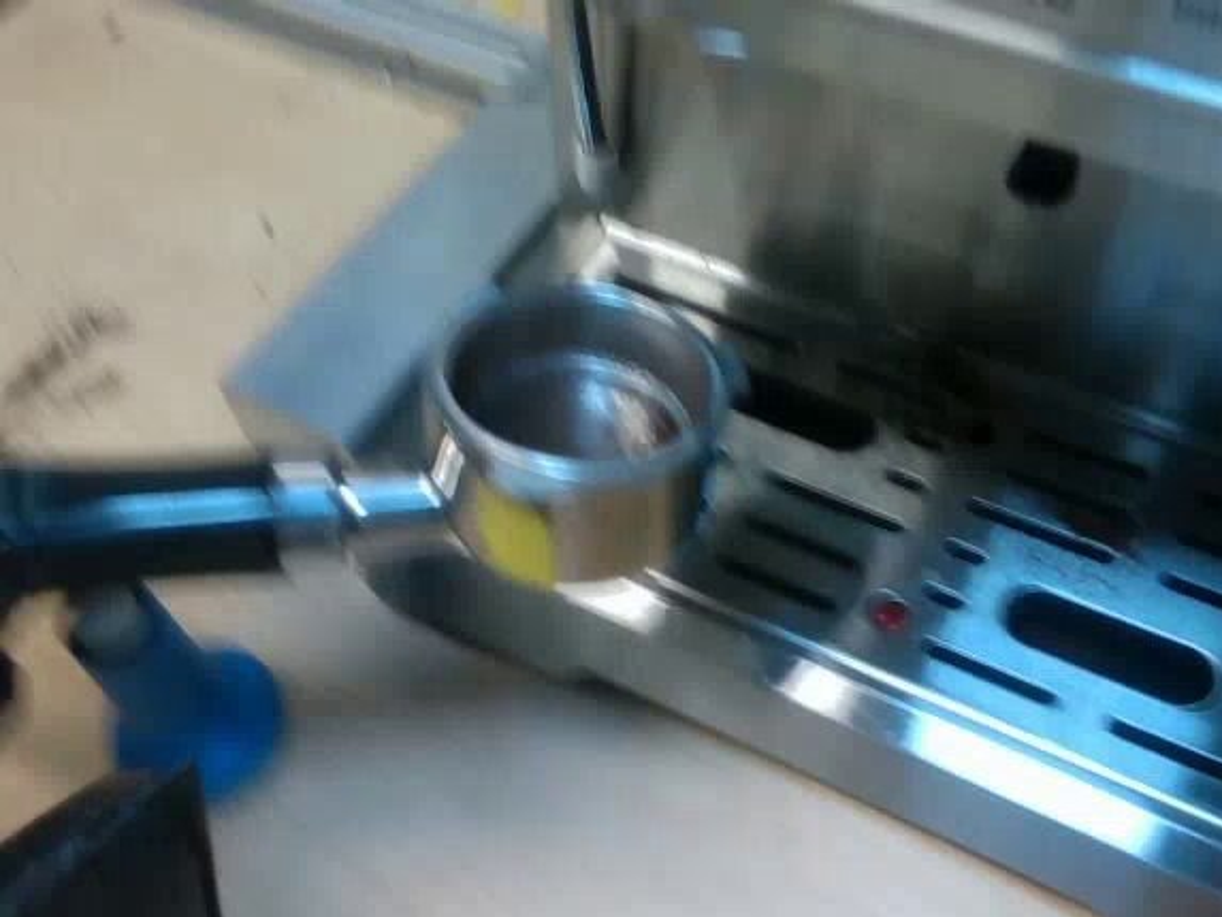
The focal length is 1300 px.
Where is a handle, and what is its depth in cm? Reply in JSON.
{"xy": [161, 521], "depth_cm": 25.1}
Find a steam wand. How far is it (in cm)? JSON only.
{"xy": [579, 97], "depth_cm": 38.5}
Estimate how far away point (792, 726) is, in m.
0.35
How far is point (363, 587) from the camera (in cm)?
42.8
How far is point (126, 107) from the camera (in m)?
0.56
